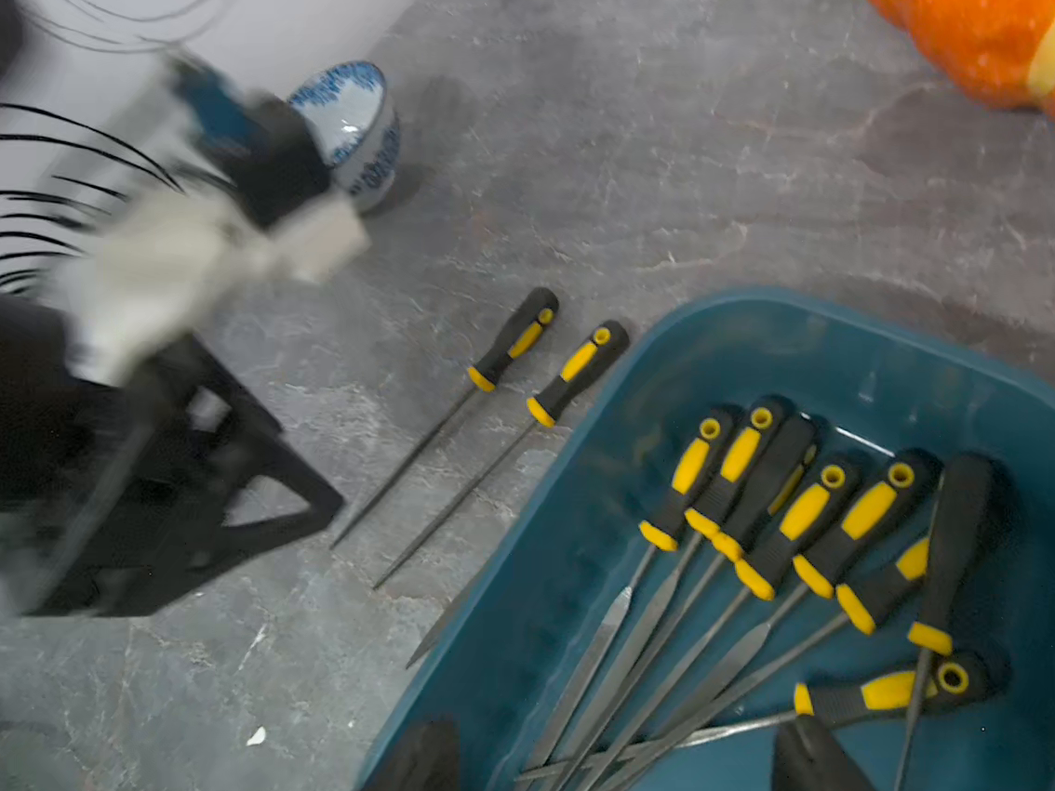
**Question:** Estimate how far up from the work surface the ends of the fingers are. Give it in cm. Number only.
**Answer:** 15.4

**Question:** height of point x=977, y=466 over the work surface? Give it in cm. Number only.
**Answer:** 3.1

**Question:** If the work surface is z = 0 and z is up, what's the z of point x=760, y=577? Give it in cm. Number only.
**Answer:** 1.6

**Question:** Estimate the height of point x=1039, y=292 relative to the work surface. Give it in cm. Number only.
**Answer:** 0.0

